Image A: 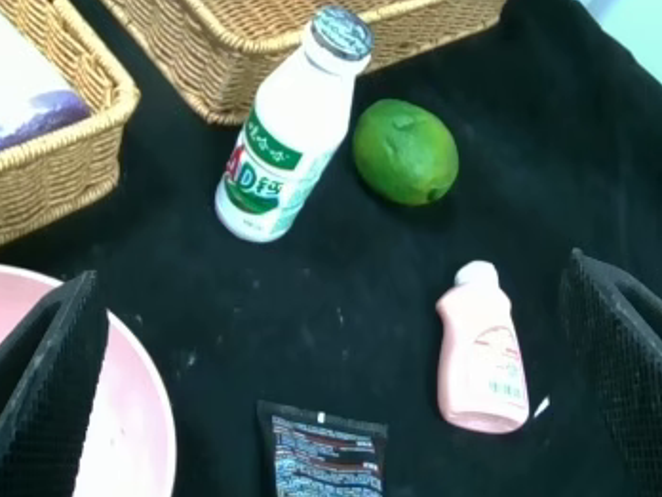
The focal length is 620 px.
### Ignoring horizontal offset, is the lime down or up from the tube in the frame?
Up.

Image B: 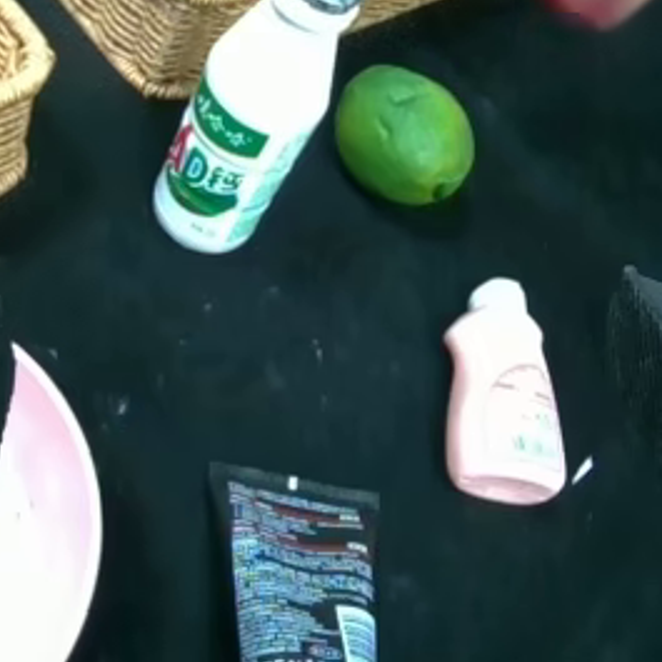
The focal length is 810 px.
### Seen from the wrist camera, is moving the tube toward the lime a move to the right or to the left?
Right.

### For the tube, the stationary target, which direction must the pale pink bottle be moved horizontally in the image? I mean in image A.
Left.

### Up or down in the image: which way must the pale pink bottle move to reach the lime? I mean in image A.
Up.

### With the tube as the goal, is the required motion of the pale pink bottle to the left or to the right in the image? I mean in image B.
Left.

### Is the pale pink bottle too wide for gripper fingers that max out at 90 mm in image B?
No.

